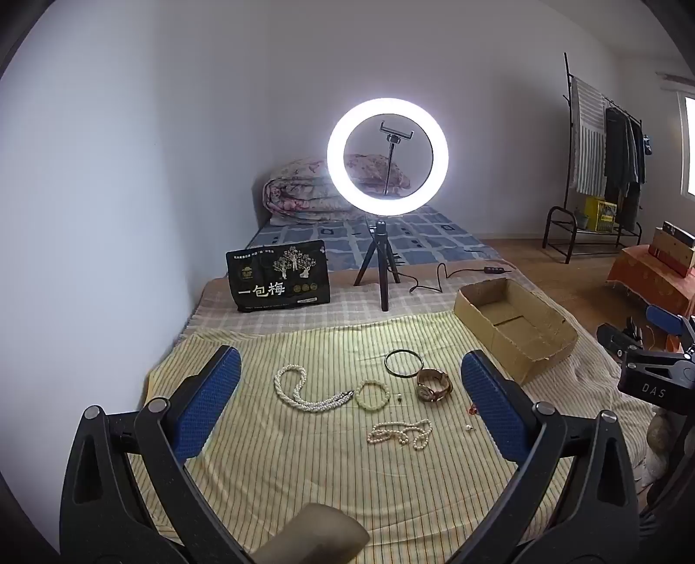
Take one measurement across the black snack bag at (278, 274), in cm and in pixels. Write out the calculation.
Physical size: about 15.0 cm
Opposite edges: (275, 245), (282, 308)
Size in the image = sqrt((282 - 275)^2 + (308 - 245)^2) = 63 px
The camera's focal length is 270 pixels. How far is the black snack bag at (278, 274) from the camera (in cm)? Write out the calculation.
Depth = focal length * physical size / size in the image = 270 * 15.0 / 63 = 64.3 cm
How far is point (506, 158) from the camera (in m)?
1.675
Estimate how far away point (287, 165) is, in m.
1.237
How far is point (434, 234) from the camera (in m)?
1.151
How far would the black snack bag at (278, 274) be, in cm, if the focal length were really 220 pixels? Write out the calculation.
Depth = focal length * physical size / size in the image = 220 * 15.0 / 63 = 52.4 cm
